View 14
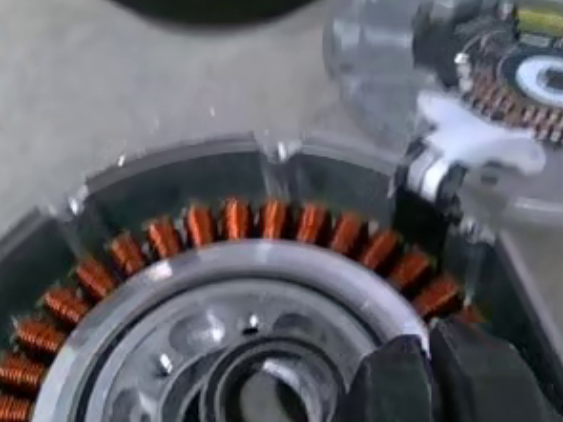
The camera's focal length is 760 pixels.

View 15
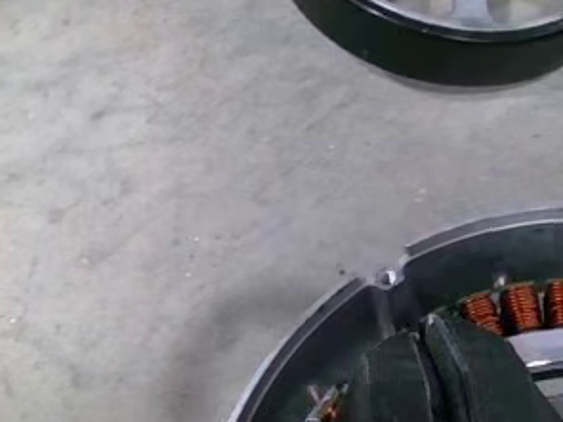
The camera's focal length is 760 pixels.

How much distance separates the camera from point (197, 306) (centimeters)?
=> About 14.0 cm.
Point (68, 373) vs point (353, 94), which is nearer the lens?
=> Point (68, 373).
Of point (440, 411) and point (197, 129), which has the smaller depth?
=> Point (440, 411).
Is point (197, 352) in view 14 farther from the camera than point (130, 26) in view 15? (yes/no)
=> No.
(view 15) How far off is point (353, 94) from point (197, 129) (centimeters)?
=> About 3.4 cm.
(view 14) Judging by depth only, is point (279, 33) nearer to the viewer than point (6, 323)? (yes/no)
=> No.
